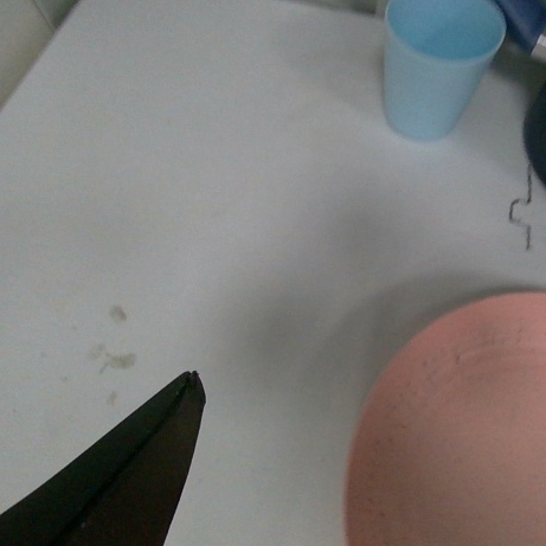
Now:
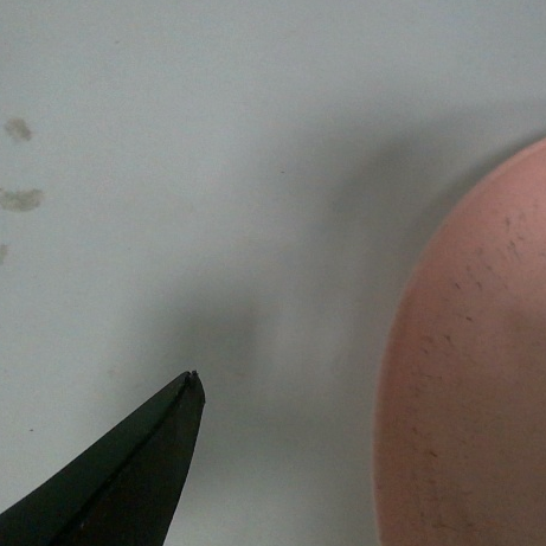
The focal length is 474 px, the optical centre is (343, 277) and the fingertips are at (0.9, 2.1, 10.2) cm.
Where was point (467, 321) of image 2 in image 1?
[402, 428]
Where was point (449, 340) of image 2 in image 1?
[391, 441]
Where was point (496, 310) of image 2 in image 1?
[420, 420]
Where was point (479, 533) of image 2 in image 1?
out of view
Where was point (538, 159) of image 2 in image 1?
[442, 326]
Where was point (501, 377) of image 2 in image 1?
[423, 463]
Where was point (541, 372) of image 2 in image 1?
[448, 458]
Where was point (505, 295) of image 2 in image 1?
[425, 410]
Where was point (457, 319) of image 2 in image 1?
[396, 427]
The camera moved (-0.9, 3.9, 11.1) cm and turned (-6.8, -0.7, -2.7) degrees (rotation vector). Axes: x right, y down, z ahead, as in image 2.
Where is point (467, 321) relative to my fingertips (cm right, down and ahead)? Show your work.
In image 1: (402, 428)
Lens distortion: small
Without the rotation = (402, 428) rotated by (6.8, 0.7, 2.7) degrees = (400, 371)
Disparity in x = 400 − 467 = -67 px
Pixels from centre = 400 − 343 = 57 px
Depth = (focal length × move right − pixels from centre × move ahead) ÷ disparity = (474 × (-0.9) − 57 × 11.1) ÷ (-67) = (-426.6 − 632.7) ÷ (-67) = -1059.3 ÷ (-67) = 15.8 cm
Right of the camera = (x − centre x) × depth ÷ focal length = (467 − 343) × 15.8 ÷ 474 = 4.1 cm
Down from the camera = (y − centre y) × depth ÷ focal length = (321 − 277) × 15.8 ÷ 474 = 1.5 cm
Offset = (right, down, depth) − fingertips = (4.1, 1.5, 15.8) − (0.9, 2.1, 10.2) = (3.2, -0.6, 5.6) cm
If I closed now, would that point be between the fingertips? no
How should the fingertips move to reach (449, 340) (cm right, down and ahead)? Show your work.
In image 1: (391, 441)
Lens distortion: small
Without the rotation = (391, 441) rotated by (6.8, 0.7, 2.7) degrees = (389, 383)
Disparity in x = 389 − 449 = -60 px
Pixels from centre = 389 − 343 = 46 px
Depth = (focal length × move right − pixels from centre × move ahead) ÷ disparity = (474 × (-0.9) − 46 × 11.1) ÷ (-60) = (-426.6 − 510.6) ÷ (-60) = -937.2 ÷ (-60) = 15.6 cm
Right of the camera = (x − centre x) × depth ÷ focal length = (449 − 343) × 15.6 ÷ 474 = 3.5 cm
Down from the camera = (y − centre y) × depth ÷ focal length = (340 − 277) × 15.6 ÷ 474 = 2.1 cm
Offset = (right, down, depth) − fingertips = (3.5, 2.1, 15.6) − (0.9, 2.1, 10.2) = (2.6, 0.0, 5.4) cm
If I closed now, would that point be between the fingertips? no
